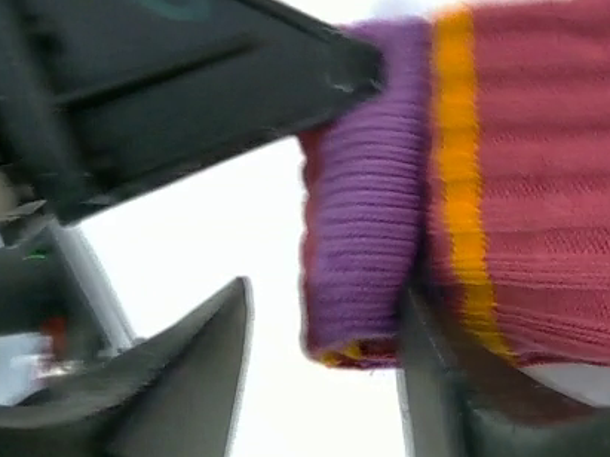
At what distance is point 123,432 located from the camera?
7.1 centimetres

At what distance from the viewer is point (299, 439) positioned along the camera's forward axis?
21.3 centimetres

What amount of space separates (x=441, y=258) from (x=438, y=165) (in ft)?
0.070

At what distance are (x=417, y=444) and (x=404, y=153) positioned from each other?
64 mm

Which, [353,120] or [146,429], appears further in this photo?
[353,120]

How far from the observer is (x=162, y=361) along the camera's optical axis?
9.4 centimetres

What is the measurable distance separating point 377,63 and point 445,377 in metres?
0.087

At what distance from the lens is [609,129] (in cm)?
10.9

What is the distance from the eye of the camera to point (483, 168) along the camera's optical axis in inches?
4.94

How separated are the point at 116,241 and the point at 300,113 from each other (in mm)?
244

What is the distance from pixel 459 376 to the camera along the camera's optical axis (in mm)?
85

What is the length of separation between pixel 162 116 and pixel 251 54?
26mm

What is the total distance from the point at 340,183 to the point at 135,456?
0.262 feet

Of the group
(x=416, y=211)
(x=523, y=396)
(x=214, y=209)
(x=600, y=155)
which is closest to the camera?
(x=523, y=396)

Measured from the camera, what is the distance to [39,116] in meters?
0.116

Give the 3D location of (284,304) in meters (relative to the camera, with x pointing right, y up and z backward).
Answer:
(-0.007, -0.028, -0.217)

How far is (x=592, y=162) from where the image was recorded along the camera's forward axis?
0.364 ft

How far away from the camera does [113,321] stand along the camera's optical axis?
363mm

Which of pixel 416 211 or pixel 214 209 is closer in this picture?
pixel 416 211

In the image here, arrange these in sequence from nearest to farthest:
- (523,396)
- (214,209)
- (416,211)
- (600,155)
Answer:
(523,396)
(600,155)
(416,211)
(214,209)

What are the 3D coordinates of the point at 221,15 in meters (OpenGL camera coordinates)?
(-0.019, 0.049, -0.135)

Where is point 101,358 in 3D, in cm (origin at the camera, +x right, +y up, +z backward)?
(-12.5, -8.0, -36.8)

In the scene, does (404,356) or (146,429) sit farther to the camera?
(404,356)
